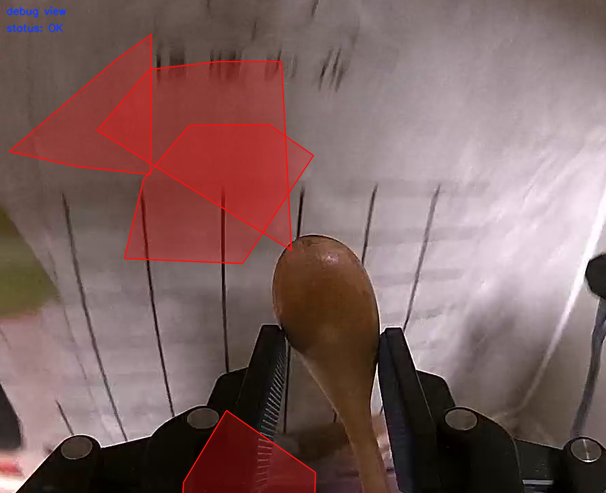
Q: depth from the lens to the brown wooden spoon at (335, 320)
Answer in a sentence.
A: Measured from the camera, the brown wooden spoon at (335, 320) is 0.12 metres away.
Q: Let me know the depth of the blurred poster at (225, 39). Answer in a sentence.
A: The camera sees the blurred poster at (225, 39) at a depth of 0.17 metres.
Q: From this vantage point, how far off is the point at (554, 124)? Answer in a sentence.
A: Seen from the camera, the point at (554, 124) lies at a depth of 0.24 metres.
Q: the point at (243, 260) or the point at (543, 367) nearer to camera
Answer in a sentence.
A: In this photo, of the point at (243, 260) and the point at (543, 367), the one closer to the camera is the point at (243, 260).
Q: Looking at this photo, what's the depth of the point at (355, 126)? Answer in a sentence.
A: The camera's distance to the point at (355, 126) comes out to 0.21 metres.
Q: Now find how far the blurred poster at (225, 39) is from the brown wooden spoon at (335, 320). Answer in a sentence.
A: The distance separating the brown wooden spoon at (335, 320) and the blurred poster at (225, 39) is roughly 0.13 metres.
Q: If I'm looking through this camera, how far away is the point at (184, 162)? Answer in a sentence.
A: From where the picture was taken, the point at (184, 162) is about 0.19 metres away.
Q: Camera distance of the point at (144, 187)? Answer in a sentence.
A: The point at (144, 187) sits 0.19 metres from the camera.
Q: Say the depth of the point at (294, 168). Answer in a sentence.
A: The point at (294, 168) appears at a camera distance of 0.21 metres.
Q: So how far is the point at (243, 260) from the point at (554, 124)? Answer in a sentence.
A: A straight line from the point at (243, 260) to the point at (554, 124) would be 0.22 metres long.
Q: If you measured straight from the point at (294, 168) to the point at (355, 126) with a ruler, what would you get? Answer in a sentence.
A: distance from the point at (294, 168) to the point at (355, 126) is roughly 0.04 metres
